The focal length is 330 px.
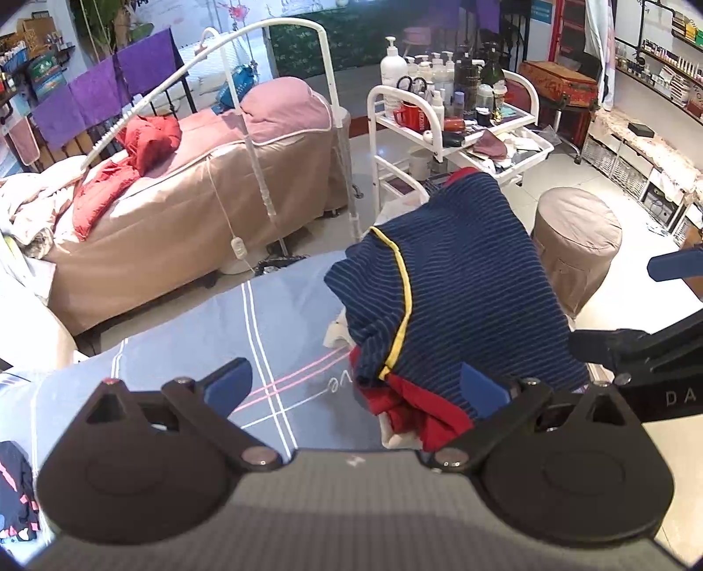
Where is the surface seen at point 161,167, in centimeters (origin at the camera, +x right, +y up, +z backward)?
(-74.0, 45.0, -105.3)

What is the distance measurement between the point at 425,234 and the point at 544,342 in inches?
6.85

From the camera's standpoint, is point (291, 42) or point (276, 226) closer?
point (276, 226)

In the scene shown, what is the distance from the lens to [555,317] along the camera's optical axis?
0.251 metres

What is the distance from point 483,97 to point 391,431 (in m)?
0.998

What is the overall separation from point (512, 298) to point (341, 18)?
3523mm

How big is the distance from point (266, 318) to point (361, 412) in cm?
24.6

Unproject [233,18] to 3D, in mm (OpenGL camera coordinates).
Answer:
(-1198, 2650, -2294)

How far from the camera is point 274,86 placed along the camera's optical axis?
118.7 cm

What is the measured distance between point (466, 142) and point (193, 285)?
1349mm

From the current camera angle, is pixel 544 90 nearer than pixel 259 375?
No

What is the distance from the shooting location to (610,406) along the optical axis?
2.69 inches

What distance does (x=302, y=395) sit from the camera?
50.3cm

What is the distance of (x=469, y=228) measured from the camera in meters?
0.328

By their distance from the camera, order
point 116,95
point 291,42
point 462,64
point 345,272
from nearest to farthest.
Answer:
point 345,272, point 462,64, point 116,95, point 291,42

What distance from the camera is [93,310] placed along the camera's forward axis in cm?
119.8

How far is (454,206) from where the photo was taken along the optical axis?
0.352 m

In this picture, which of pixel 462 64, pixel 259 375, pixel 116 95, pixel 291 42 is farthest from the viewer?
pixel 291 42

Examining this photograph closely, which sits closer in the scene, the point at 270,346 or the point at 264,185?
the point at 270,346

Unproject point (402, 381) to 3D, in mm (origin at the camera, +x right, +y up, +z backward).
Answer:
(40, -79, -257)

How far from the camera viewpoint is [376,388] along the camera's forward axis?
282 millimetres

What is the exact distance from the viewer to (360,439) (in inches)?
17.65

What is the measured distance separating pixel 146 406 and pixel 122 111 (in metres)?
2.172
